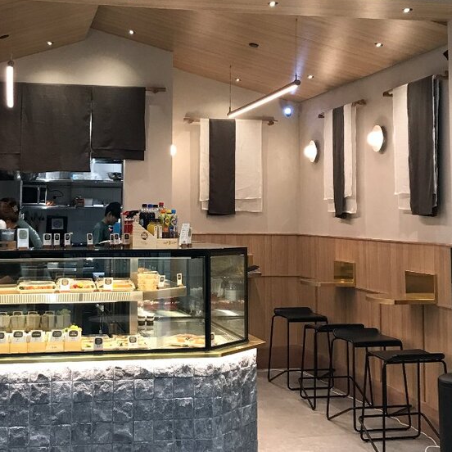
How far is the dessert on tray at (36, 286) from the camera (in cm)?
368.8
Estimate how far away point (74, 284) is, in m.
3.736
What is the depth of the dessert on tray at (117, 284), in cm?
377.1
